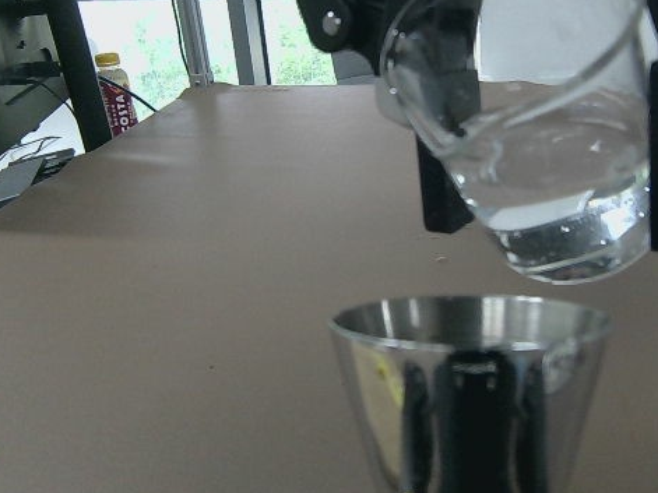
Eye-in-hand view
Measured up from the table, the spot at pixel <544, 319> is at 14.8 centimeters.
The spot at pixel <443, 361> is 19.0 centimeters above the table.
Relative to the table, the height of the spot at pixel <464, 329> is 15.8 centimeters.
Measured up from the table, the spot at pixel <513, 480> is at 11.7 centimeters.
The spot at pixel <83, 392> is 0.0 centimeters above the table.
